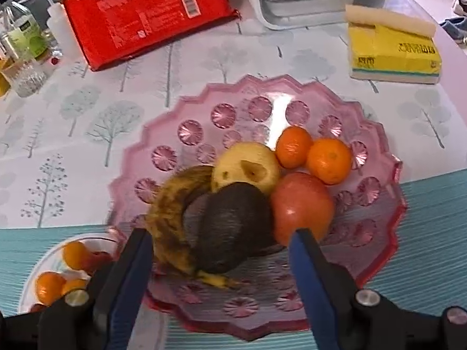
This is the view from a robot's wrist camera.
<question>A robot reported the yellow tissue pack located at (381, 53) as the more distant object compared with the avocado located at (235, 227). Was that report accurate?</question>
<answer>Yes.</answer>
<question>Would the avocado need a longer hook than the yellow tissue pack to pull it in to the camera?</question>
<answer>No.</answer>
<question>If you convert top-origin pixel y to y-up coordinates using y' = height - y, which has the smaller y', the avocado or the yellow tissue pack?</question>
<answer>The avocado.</answer>
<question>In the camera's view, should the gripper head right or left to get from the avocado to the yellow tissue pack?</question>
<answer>Right.</answer>
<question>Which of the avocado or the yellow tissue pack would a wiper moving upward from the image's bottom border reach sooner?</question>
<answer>The avocado.</answer>
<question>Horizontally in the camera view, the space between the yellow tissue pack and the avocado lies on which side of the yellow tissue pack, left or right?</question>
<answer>Left.</answer>
